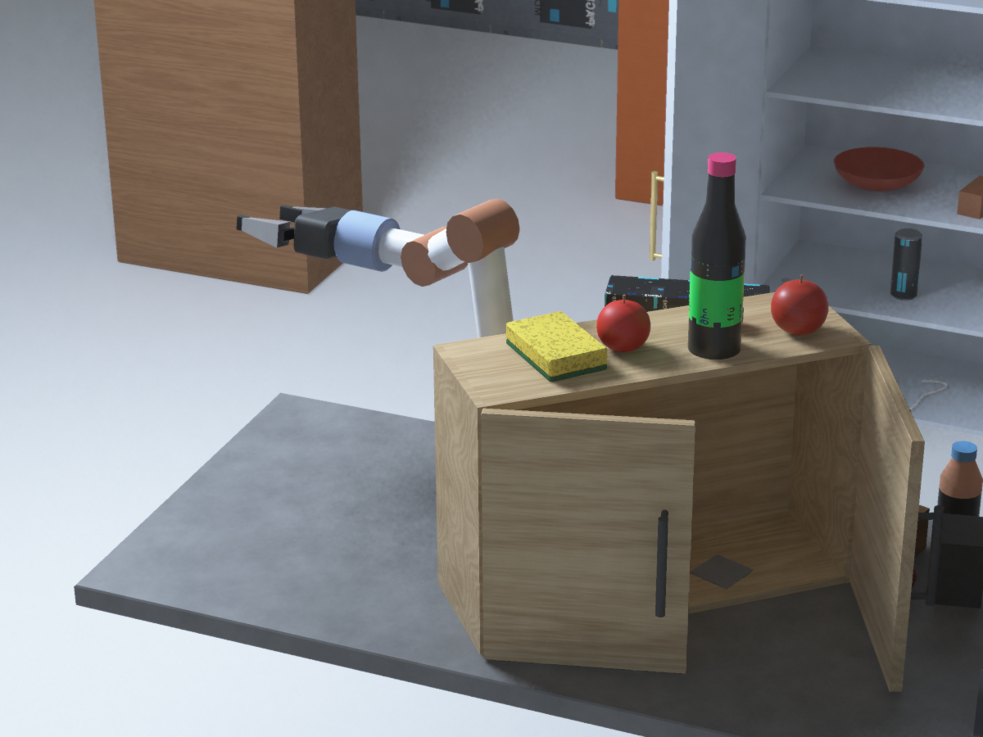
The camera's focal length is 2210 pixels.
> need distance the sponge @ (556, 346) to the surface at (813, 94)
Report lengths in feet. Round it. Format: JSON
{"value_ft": 6}
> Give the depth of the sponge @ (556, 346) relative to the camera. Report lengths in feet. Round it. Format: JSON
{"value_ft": 8}
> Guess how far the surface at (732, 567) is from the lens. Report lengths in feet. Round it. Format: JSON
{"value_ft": 9}
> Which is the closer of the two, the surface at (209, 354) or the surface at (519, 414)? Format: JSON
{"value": "surface at (519, 414)"}
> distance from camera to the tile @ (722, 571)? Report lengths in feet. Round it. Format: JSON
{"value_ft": 9}
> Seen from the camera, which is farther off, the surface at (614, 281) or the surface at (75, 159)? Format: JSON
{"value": "surface at (75, 159)"}
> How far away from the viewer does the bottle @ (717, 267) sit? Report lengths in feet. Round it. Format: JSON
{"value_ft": 8}
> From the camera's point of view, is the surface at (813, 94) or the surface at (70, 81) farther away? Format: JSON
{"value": "surface at (70, 81)"}
